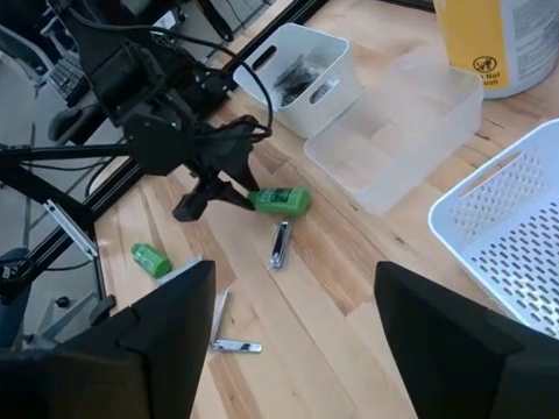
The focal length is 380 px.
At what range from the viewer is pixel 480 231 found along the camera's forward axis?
0.372 meters

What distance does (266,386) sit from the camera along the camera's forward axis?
1.382ft

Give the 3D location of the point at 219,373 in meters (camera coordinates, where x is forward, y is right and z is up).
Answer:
(0.461, -0.075, -0.203)

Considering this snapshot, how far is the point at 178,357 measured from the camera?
73 mm

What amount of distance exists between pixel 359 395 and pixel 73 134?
1013 millimetres

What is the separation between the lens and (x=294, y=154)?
60.0cm

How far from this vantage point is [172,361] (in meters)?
0.071

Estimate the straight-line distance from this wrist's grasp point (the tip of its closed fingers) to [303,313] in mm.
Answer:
353

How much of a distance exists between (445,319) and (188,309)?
5.1cm

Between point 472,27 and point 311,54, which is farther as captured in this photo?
point 311,54

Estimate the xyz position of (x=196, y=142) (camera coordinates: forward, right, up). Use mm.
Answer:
(476, -107, 85)

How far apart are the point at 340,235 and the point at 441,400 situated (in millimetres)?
405

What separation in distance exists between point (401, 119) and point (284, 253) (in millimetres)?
243

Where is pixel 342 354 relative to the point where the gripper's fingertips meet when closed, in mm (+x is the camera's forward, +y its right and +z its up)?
(290, 62, -134)

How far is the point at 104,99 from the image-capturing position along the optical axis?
0.430m

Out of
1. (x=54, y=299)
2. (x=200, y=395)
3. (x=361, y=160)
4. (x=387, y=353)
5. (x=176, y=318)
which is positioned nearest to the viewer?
(x=176, y=318)

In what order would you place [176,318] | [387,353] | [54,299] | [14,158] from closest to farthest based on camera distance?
[176,318]
[387,353]
[14,158]
[54,299]

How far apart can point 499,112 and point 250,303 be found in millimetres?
381

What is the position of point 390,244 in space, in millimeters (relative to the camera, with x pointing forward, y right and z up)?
(437, 126, -41)

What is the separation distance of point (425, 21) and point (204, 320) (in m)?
0.654

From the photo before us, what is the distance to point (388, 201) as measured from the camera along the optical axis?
1.475ft

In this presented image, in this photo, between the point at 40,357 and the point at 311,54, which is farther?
the point at 311,54

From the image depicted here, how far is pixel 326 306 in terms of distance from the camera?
437mm

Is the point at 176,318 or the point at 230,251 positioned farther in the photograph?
the point at 230,251

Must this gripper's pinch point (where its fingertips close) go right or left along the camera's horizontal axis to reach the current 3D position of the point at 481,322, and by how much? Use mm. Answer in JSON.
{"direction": "right", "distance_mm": 32}

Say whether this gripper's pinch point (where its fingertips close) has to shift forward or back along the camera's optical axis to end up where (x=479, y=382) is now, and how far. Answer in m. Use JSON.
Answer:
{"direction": "back", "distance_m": 0.045}

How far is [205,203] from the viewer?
495 millimetres
